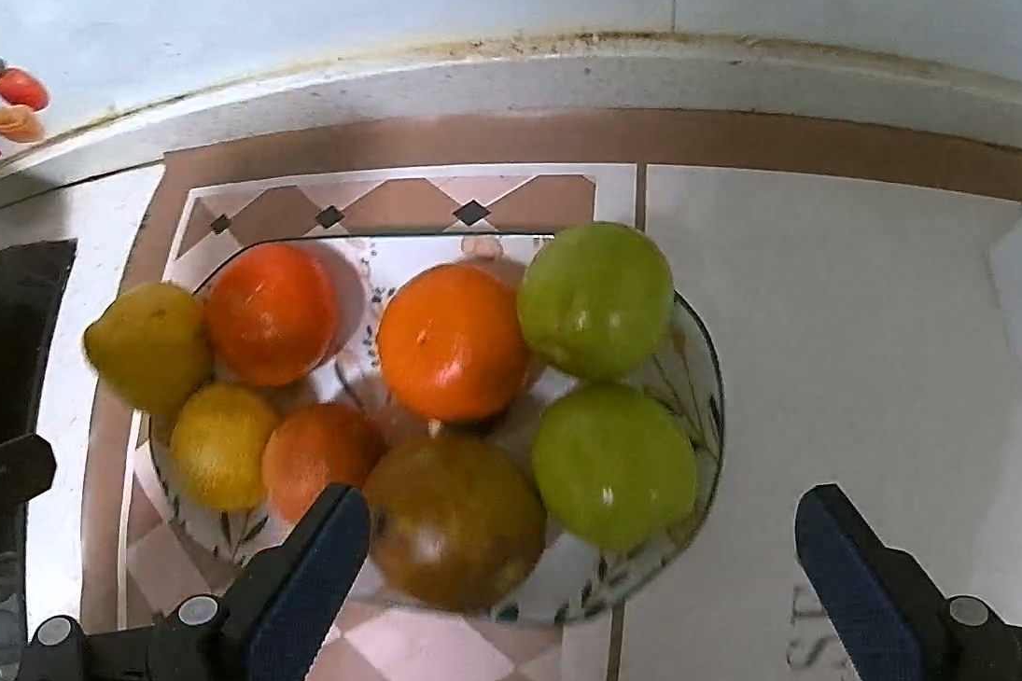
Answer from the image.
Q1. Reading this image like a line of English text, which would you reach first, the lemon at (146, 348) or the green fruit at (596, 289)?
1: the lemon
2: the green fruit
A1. 1

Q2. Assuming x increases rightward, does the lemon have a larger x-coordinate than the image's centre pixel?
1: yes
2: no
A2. 2

